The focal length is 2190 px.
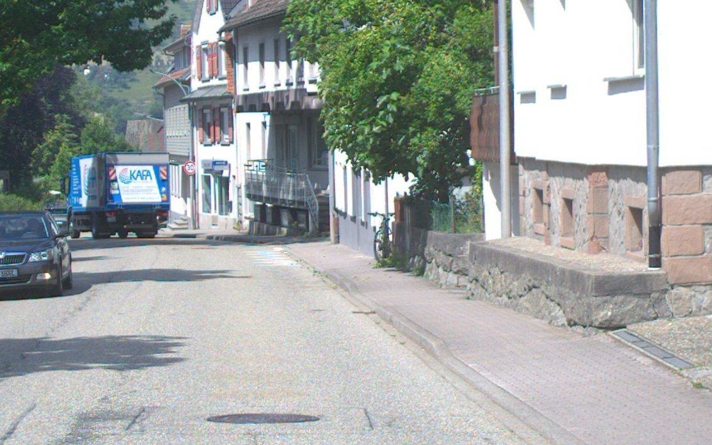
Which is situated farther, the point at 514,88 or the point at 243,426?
the point at 514,88

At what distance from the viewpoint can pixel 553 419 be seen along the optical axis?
50.9ft

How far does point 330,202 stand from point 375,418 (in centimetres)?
5522

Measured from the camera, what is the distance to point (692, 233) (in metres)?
21.3

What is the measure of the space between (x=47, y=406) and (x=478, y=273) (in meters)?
19.3

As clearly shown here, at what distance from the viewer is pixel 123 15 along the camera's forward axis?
218ft

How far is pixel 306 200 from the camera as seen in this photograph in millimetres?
74503

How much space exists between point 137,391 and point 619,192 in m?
8.24

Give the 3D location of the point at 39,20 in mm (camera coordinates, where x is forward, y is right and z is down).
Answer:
(65793, -9520, -6030)

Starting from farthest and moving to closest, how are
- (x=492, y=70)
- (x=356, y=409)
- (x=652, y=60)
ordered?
(x=492, y=70) → (x=652, y=60) → (x=356, y=409)

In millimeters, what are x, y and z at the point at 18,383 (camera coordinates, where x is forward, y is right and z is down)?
(18836, -2917, 1386)

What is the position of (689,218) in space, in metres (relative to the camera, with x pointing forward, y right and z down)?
(21.32, 3.23, -0.04)

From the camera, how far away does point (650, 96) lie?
22702 millimetres

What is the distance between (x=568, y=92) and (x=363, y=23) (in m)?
14.1

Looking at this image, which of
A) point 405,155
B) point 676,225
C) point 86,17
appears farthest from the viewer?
point 86,17

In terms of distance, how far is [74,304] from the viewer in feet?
108

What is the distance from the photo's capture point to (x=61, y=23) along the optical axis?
6771cm

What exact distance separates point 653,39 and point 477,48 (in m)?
13.2

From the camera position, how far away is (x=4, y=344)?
2450cm

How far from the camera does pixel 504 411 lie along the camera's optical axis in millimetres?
16579

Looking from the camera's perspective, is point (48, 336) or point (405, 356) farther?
point (48, 336)

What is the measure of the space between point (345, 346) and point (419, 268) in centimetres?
1683

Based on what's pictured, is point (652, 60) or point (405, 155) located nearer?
point (652, 60)
